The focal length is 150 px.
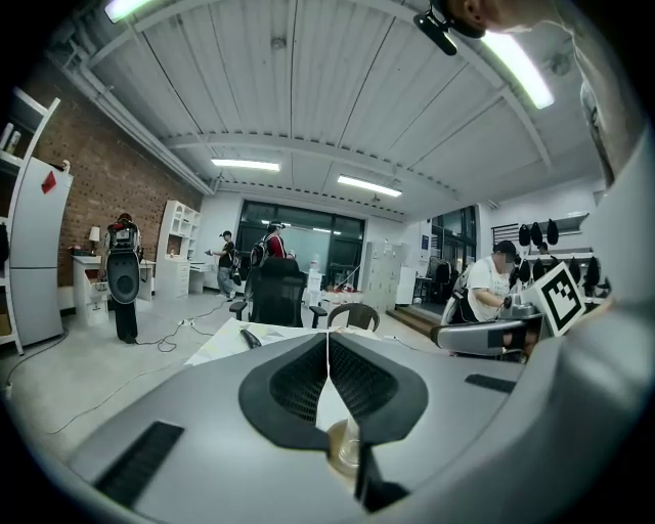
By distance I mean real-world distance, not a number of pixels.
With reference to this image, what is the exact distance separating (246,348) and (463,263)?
703.8 centimetres

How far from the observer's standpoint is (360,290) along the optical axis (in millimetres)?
4071

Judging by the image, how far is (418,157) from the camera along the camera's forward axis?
6.452ft

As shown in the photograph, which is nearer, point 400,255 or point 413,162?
point 413,162

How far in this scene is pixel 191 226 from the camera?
2882 millimetres

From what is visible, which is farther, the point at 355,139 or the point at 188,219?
the point at 188,219

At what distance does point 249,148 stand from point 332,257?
10.523ft

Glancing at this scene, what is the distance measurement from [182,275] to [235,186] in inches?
100.84

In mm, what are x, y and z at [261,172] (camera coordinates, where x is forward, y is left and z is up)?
(3023, 1408, 1906)

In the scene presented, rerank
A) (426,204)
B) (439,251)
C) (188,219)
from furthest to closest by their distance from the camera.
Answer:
1. (439,251)
2. (426,204)
3. (188,219)

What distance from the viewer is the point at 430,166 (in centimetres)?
208.7

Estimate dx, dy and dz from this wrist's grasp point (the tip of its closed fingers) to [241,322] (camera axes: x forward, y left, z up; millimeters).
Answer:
(519, 394, -242)

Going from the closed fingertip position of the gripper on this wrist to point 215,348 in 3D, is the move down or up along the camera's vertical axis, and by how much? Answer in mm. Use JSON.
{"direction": "down", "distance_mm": 240}

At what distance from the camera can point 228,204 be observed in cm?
358.1

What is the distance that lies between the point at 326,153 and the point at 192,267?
3.38m

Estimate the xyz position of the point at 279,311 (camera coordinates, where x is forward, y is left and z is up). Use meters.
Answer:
(1.295, 0.400, -0.469)

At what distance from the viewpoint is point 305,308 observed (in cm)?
340.4

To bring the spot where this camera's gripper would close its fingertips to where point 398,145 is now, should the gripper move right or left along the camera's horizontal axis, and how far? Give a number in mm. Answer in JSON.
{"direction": "right", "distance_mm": 1066}

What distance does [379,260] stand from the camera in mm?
3812

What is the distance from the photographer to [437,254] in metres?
4.68

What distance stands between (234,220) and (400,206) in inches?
173.57

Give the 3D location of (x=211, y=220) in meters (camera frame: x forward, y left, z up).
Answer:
(3.443, 2.964, 0.991)

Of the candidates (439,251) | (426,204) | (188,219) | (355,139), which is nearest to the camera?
(355,139)

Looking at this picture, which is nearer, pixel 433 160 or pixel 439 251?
pixel 433 160

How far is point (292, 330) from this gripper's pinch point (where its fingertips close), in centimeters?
64.0

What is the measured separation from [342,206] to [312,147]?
2.17 meters

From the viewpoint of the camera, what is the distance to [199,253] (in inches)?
129.88
